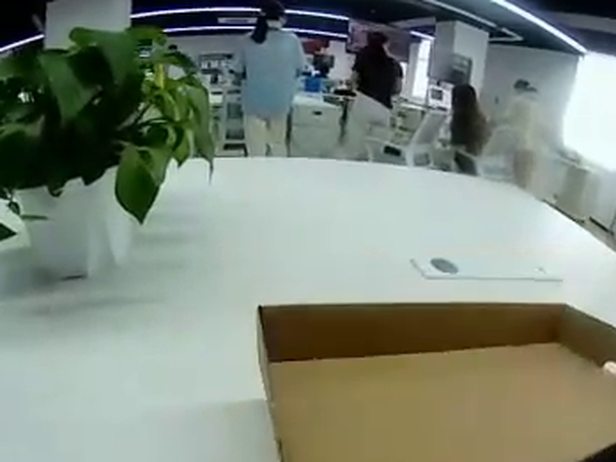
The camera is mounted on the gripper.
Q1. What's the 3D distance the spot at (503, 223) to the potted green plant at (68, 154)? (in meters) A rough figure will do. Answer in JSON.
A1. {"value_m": 0.77}

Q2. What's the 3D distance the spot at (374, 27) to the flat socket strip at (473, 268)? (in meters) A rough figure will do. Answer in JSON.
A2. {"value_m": 3.11}

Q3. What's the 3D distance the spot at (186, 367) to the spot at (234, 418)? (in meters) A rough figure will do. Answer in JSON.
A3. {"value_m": 0.07}

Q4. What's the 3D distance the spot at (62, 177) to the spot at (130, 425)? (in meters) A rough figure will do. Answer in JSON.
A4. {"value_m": 0.24}

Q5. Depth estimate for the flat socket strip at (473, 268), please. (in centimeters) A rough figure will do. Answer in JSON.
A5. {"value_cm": 51}

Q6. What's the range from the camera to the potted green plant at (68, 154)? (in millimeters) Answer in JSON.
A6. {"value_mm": 300}

